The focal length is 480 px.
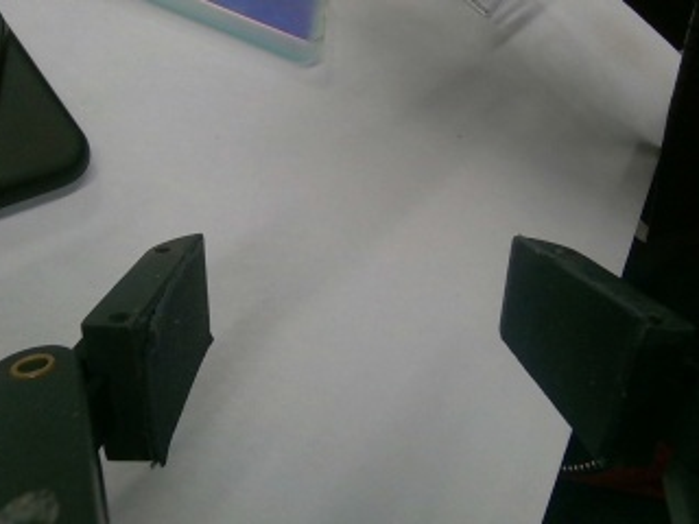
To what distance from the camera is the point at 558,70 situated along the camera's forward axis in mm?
350

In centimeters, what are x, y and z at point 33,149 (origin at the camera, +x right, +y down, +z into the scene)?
(-9.5, -3.4, 13.4)

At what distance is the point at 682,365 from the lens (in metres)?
0.074

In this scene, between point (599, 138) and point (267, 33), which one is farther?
point (599, 138)

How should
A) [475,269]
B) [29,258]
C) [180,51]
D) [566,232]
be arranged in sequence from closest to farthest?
1. [29,258]
2. [180,51]
3. [475,269]
4. [566,232]

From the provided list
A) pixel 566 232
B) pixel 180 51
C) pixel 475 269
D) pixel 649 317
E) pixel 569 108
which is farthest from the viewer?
pixel 569 108

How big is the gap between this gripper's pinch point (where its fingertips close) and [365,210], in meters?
0.092

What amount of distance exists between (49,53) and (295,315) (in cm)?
13.0

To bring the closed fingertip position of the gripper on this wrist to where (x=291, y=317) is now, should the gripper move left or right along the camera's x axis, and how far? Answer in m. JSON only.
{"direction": "left", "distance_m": 0.020}

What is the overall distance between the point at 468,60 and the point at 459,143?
0.077 m

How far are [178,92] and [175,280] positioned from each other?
130mm

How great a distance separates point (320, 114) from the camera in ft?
0.705

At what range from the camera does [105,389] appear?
66mm

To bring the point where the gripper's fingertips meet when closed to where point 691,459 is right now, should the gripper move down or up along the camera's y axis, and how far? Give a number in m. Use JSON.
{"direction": "down", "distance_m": 0.026}

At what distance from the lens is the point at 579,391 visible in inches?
3.34

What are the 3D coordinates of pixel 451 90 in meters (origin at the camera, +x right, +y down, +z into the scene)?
(0.057, -0.097, 0.274)

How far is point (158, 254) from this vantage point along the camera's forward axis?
89mm

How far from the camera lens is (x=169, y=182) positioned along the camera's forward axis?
0.163 metres

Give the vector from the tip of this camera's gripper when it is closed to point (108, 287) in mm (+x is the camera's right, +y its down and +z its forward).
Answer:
(-73, 6, 25)

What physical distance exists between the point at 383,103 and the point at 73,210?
15.6cm

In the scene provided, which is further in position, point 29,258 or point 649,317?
point 29,258

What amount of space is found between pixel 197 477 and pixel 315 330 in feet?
0.195

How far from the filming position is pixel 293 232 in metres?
0.178

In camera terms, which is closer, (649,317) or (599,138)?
(649,317)

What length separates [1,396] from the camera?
0.057 meters

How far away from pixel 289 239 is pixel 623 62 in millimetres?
378

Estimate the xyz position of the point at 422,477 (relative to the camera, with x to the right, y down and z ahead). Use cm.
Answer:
(2.4, 7.1, 15.9)
